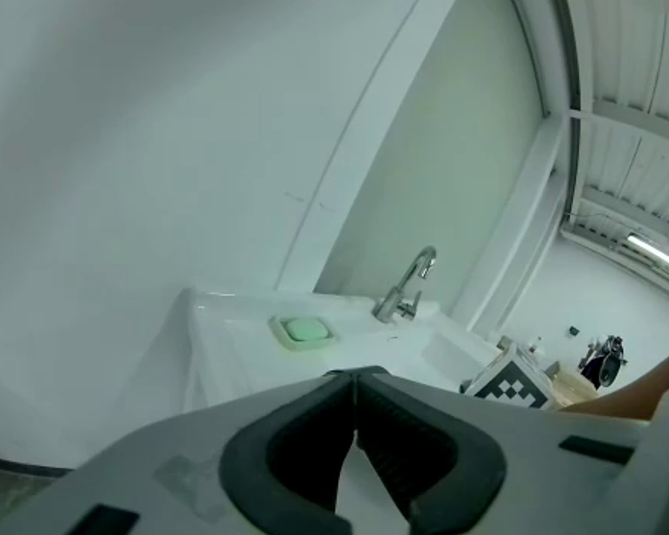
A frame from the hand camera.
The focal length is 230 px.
Estimate the true distance between the point at (x=316, y=195) and the green soap dish at (x=307, y=326). (Unit: mm) Return JSON. Answer: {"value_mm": 254}
I need to know which is nearer the camera, the point at (x=439, y=275) or the green soap dish at (x=307, y=326). Return JSON. Answer: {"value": "green soap dish at (x=307, y=326)"}
Give the depth of the point at (x=435, y=355) relative to the camera. (Unit: mm) Return JSON. Answer: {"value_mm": 788}
How far into the scene is the point at (x=346, y=124), counting from the camera? (Unit: mm) Return JSON. Answer: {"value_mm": 378}
